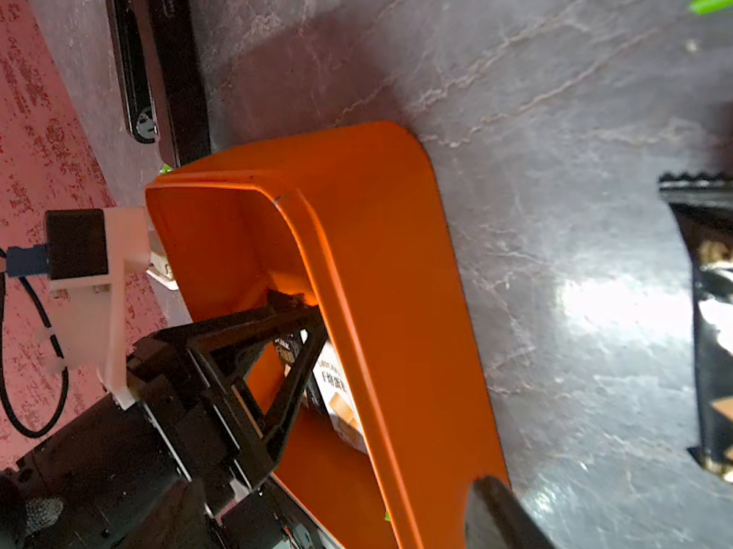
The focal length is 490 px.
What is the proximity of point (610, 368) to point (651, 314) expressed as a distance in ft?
0.08

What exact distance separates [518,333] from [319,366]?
0.478 ft

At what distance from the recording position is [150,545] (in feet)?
0.27

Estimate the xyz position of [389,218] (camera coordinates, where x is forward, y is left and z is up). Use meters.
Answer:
(0.169, -0.007, 0.019)

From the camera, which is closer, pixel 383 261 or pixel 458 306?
pixel 383 261

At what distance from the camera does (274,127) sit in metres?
0.26

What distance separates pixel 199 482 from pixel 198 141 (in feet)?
0.82

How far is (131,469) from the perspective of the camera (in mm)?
227

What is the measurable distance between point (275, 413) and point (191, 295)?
105 mm

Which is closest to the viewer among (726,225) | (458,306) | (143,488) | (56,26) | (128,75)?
(726,225)

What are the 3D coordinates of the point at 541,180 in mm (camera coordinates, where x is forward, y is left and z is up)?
(151, -51, 27)

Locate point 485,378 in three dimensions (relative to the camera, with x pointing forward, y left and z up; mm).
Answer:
(213, -48, -39)

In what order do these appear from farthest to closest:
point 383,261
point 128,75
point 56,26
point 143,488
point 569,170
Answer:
1. point 56,26
2. point 128,75
3. point 143,488
4. point 383,261
5. point 569,170

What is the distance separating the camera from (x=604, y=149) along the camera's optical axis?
13.2cm

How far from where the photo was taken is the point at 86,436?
227 millimetres

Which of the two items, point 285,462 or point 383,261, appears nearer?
point 383,261

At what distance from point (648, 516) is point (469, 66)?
15.1 centimetres

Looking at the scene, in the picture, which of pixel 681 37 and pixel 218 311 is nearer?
pixel 681 37

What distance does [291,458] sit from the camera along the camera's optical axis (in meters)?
0.33

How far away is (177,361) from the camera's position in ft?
0.82

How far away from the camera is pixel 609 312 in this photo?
0.505 feet

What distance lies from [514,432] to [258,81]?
0.20 metres

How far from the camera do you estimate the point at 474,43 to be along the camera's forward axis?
0.15 metres
